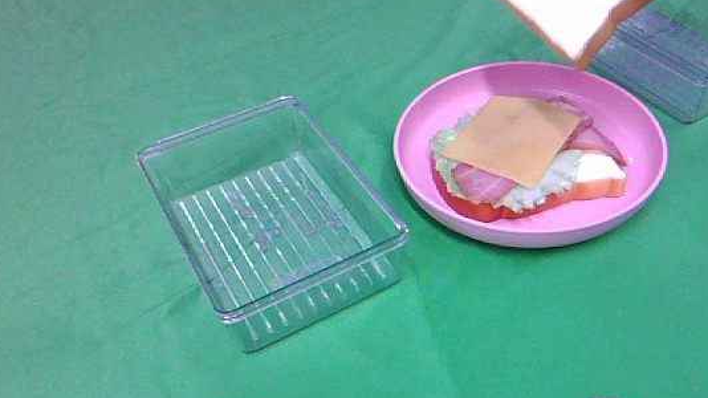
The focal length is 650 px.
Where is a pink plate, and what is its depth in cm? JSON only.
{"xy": [460, 93], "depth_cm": 57.5}
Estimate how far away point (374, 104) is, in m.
0.607
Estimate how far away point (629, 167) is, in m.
0.517
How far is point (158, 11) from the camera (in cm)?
74.1
